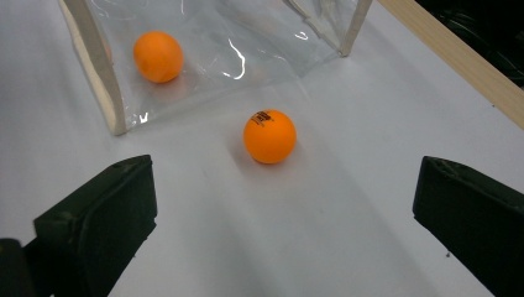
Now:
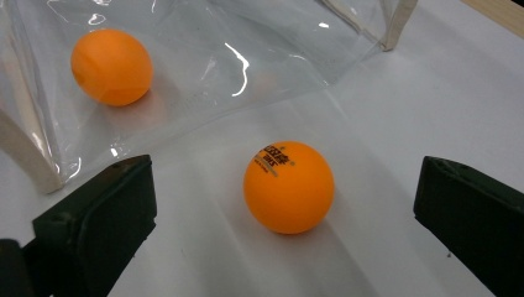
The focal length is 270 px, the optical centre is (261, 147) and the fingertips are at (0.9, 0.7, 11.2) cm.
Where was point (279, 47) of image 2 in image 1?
[268, 50]
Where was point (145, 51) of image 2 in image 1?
[178, 46]
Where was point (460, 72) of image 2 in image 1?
[392, 76]
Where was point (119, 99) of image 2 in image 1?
[160, 79]
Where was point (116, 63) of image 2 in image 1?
[163, 55]
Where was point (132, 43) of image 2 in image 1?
[170, 41]
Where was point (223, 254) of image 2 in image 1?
[228, 174]
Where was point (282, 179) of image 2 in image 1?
[266, 128]
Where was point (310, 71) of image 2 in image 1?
[288, 68]
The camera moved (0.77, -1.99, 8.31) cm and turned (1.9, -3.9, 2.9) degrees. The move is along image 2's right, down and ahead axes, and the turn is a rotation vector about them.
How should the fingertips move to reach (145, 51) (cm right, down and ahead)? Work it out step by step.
Match in image 1: (178, 46)
Lens distortion: small
With the camera's turn undone = (178, 46) rotated by (-1.9, 3.9, -2.9) degrees = (194, 62)
Disparity in x = 194 - 145 = 49 px
Pixels from centre = 194 - 261 = -67 px
Depth = (focal length * move right - pixels from centre * move ahead) / disparity = (270 * 0.77 - (-67) * 8.31) / 49 = (207.9 - (-556.77)) / 49 = 764.67 / 49 = 15.6 cm
Right of the camera = (x - centre x) * depth / focal length = (145 - 261) * 15.6 / 270 = -6.7 cm
Down from the camera = (y - centre y) * depth / focal length = (51 - 147) * 15.6 / 270 = -5.5 cm
Offset = (right, down, depth) - fingertips = (-6.7, -5.5, 15.6) - (0.9, 0.7, 11.2) = (-7.6, -6.2, 4.4) cm
If I closed now, would that point be between the fingertips? no
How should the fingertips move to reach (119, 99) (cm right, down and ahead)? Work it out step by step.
Match in image 1: (160, 79)
Lens distortion: small
With the camera's turn undone = (160, 79) rotated by (-1.9, 3.9, -2.9) degrees = (178, 94)
Disparity in x = 178 - 119 = 59 px
Pixels from centre = 178 - 261 = -83 px
Depth = (focal length * move right - pixels from centre * move ahead) / disparity = (270 * 0.77 - (-83) * 8.31) / 59 = (207.9 - (-689.73)) / 59 = 897.63 / 59 = 15.2 cm
Right of the camera = (x - centre x) * depth / focal length = (119 - 261) * 15.2 / 270 = -8.0 cm
Down from the camera = (y - centre y) * depth / focal length = (99 - 147) * 15.2 / 270 = -2.7 cm
Offset = (right, down, depth) - fingertips = (-8.0, -2.7, 15.2) - (0.9, 0.7, 11.2) = (-8.9, -3.4, 4.0) cm
If I closed now, would that point be between the fingertips? no
